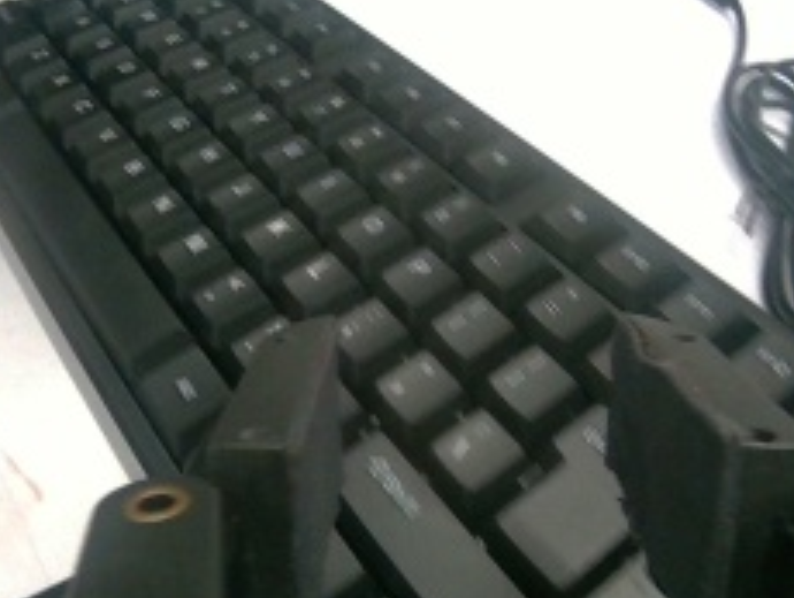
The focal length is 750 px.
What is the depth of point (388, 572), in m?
0.14
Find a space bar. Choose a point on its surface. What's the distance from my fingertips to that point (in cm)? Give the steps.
Where the fingertips would meet: at (468, 391), depth ≈ 11.2 cm
Space bar: at (139, 326), depth ≈ 17.1 cm
Ahead = object depth − fingertip depth = 17.1 − 11.2 = 5.9 cm
Right of the fingertips ≈ -7.0 cm
Down from the fingertips ≈ -1.0 cm
Straight-line distance = √(ahead² + right² + down²) = √(5.9² + (-7.0)² + (-1.0)²) = 9.2 cm
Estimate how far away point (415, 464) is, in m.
0.15
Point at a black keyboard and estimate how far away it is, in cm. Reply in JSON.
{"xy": [239, 174], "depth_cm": 20.1}
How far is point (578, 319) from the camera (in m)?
0.16
